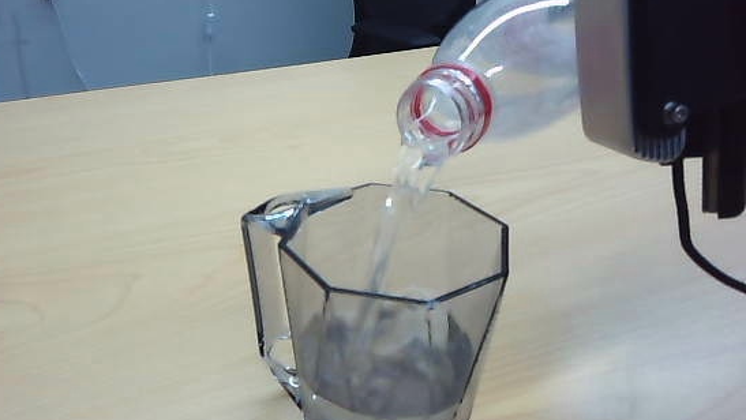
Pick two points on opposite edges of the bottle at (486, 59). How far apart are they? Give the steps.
Real size ≈ 4.7 cm
Edges: (469, 14), (515, 135)
Size in pixels = sqrt((515 - 469)^2 + (135 - 14)^2) = 129 px
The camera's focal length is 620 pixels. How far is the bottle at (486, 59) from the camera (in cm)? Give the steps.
Distance from the camera = focal length * real size / size in pixels = 620 * 4.7 / 129 = 22.6 cm
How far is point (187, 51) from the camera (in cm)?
182.0
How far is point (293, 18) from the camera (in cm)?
190.6
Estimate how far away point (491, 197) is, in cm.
46.4
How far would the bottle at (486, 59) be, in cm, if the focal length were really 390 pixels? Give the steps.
Distance from the camera = focal length * real size / size in pixels = 390 * 4.7 / 129 = 14.2 cm
